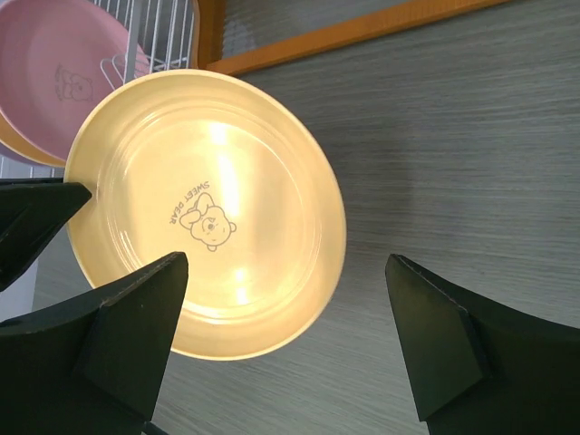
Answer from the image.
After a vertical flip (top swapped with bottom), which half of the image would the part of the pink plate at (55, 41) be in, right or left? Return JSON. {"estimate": "left"}
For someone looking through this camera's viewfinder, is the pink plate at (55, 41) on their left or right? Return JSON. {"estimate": "left"}
